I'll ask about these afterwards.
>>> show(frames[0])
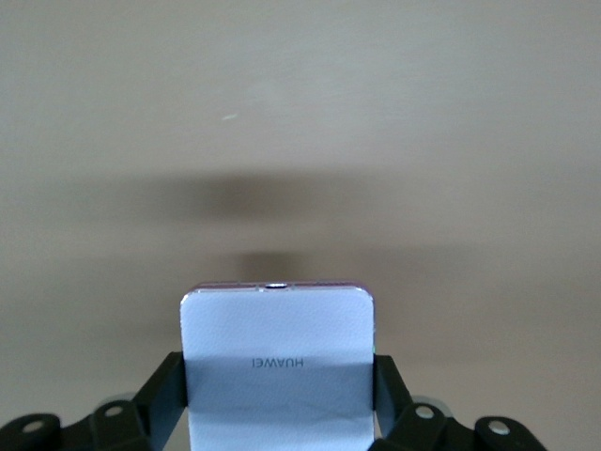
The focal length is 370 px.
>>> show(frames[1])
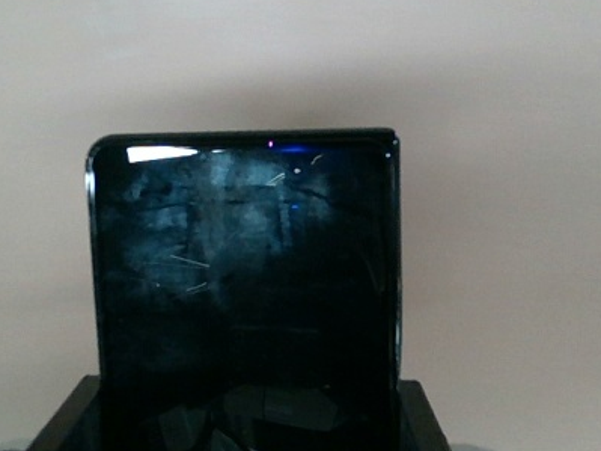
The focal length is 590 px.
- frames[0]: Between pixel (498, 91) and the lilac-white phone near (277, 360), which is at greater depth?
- pixel (498, 91)
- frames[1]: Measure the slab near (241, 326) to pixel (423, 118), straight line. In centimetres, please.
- ~18.1 centimetres
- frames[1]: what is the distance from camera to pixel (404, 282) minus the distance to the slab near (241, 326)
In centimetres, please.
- ~17.6 centimetres
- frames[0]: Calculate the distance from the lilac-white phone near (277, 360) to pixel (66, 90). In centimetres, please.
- ~19.5 centimetres
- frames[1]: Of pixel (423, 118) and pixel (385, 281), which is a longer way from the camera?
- pixel (423, 118)
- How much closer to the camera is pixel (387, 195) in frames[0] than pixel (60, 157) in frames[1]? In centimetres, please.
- 5.7 centimetres
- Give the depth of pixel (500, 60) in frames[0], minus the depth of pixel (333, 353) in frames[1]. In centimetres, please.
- 7.7 centimetres
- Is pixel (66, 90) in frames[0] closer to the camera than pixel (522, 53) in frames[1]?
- yes
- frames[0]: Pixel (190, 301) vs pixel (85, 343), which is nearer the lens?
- pixel (190, 301)
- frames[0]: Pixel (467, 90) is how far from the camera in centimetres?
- ~21.5 centimetres
